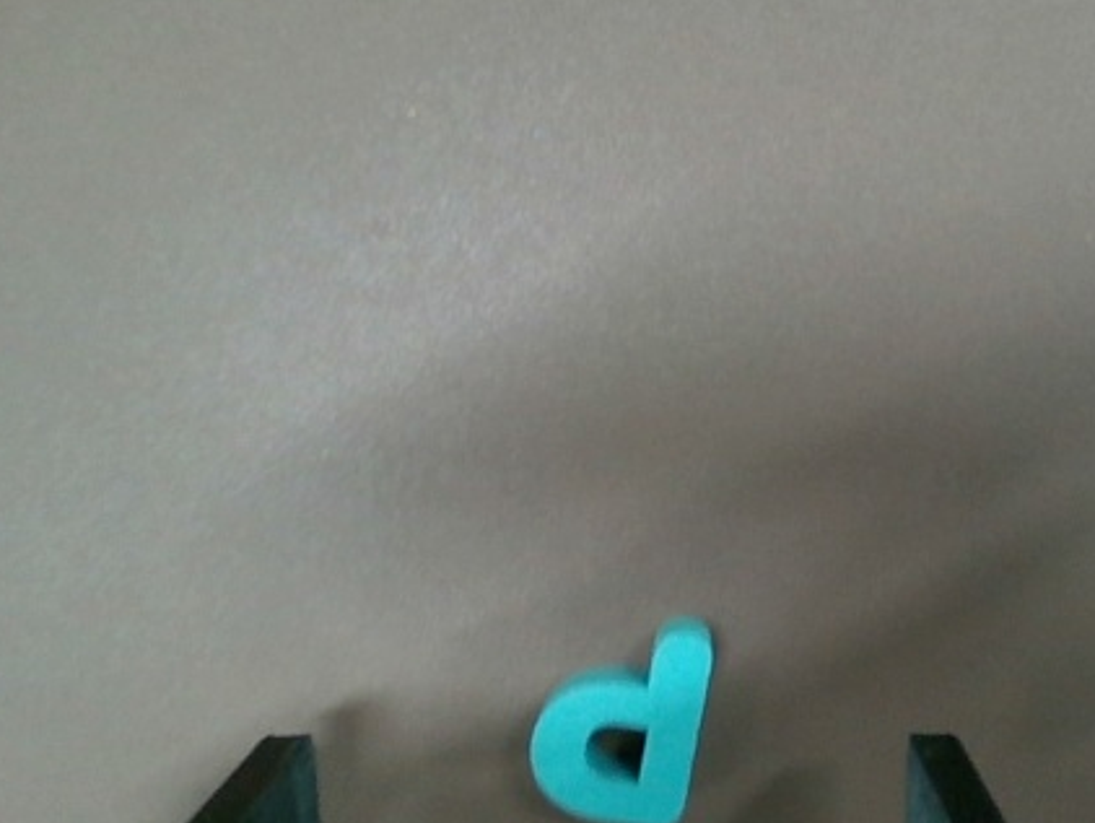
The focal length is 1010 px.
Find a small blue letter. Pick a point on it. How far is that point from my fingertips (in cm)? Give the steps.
Where the fingertips would meet: at (614, 757), depth ≈ 16.4 cm
Small blue letter: at (579, 774), depth ≈ 15.6 cm
Ahead = object depth - fingertip depth = 15.6 - 16.4 = -0.8 cm
Right of the fingertips ≈ -0.5 cm
Down from the fingertips ≈ -0.1 cm
Straight-line distance = √(ahead² + right² + down²) = √((-0.8)² + (-0.5)² + (-0.1)²) = 0.9 cm
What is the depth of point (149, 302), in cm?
16.0
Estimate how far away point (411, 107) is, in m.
0.16
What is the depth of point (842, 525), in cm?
16.5
